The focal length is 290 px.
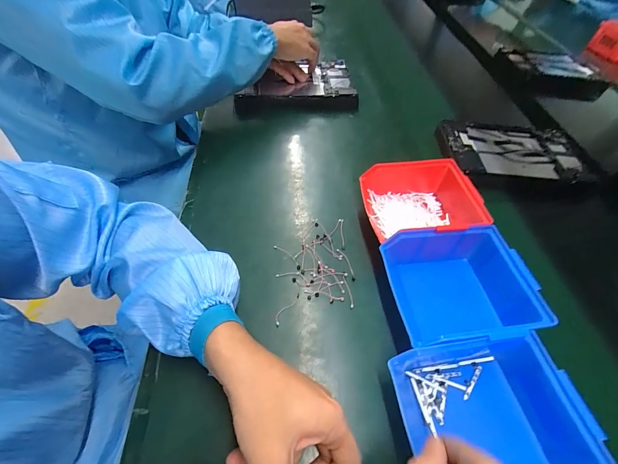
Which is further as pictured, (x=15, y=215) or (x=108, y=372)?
(x=108, y=372)

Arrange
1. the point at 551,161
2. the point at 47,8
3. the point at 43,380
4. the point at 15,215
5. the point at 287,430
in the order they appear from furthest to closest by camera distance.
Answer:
the point at 551,161, the point at 47,8, the point at 43,380, the point at 15,215, the point at 287,430

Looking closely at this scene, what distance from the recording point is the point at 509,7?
1233 mm

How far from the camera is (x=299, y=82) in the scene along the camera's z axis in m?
0.60

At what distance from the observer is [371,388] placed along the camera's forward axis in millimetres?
288

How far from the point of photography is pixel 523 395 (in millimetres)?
278

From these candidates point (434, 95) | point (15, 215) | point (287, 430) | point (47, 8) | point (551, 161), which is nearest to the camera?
point (287, 430)

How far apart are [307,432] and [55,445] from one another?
24.0 cm

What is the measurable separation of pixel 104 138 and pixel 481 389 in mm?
698

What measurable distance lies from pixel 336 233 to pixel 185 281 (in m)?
0.21

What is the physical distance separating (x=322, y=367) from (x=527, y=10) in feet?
5.80

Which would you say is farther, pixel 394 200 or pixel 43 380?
pixel 394 200

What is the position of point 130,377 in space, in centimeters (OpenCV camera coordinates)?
(-23.8, 19.4, 38.6)

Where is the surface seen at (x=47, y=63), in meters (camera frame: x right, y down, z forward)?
(-0.363, -0.234, 0.401)

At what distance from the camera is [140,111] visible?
420mm

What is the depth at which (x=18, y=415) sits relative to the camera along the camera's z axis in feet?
0.75

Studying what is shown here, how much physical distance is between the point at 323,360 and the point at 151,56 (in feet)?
1.45

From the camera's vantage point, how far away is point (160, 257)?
0.27 meters

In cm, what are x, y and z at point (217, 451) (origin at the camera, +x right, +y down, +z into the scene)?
(-8.0, 19.3, 25.4)

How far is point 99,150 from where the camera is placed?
55.3 cm

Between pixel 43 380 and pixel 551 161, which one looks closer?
pixel 43 380

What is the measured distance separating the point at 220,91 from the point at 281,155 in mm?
140

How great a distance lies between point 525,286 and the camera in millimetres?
294
